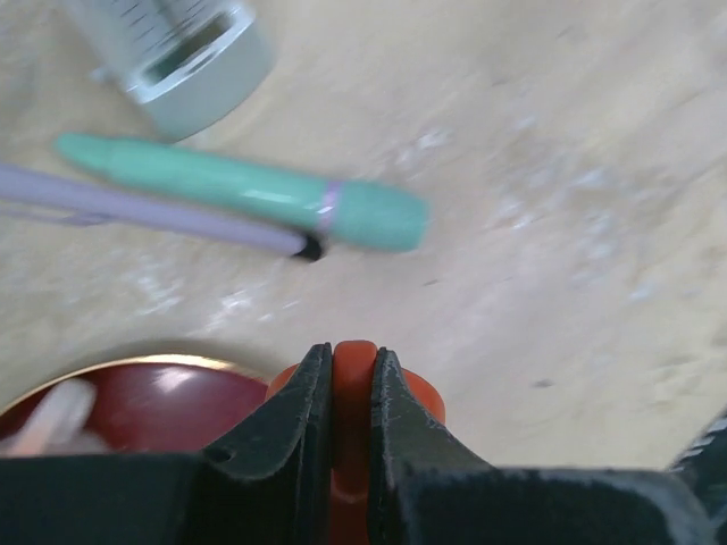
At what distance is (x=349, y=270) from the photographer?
35.3 cm

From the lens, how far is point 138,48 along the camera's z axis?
0.801 feet

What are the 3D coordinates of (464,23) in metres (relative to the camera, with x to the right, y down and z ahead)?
(0.073, -0.181, 0.352)

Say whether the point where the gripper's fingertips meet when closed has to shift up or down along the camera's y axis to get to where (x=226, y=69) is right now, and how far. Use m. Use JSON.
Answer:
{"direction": "up", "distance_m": 0.143}

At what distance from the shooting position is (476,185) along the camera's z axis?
0.362 metres

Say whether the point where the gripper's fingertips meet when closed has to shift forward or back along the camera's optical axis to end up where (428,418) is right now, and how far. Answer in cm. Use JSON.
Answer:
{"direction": "back", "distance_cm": 5.9}

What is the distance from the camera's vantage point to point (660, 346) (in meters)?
0.397

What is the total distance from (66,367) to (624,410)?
425mm

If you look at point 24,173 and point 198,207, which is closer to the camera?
point 24,173

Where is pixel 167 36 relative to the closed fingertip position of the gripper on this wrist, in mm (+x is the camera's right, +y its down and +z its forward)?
(-96, -144, 100)

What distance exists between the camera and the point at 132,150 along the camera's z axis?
301 mm

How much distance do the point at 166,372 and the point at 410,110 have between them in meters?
0.249

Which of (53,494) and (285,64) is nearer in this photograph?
(53,494)

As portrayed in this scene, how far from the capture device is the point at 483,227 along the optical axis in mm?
366

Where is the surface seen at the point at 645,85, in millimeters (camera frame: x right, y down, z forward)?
(224, -148, 377)

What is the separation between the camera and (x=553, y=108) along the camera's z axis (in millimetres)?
367

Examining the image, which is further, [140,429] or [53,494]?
[140,429]

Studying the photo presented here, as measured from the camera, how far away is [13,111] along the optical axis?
31.4 centimetres

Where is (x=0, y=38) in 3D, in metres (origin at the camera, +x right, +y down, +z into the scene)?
(-0.225, -0.146, 0.310)

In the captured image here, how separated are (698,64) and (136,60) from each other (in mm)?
412

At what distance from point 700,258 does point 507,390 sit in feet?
0.655

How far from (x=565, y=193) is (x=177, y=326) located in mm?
303

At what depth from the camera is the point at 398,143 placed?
35.2 centimetres

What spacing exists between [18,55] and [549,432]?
45.9 centimetres

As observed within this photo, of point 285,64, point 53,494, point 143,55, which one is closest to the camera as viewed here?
point 53,494

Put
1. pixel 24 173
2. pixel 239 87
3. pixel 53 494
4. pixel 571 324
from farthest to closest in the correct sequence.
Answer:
pixel 571 324, pixel 239 87, pixel 24 173, pixel 53 494

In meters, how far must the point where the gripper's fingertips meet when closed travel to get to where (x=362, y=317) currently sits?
0.210
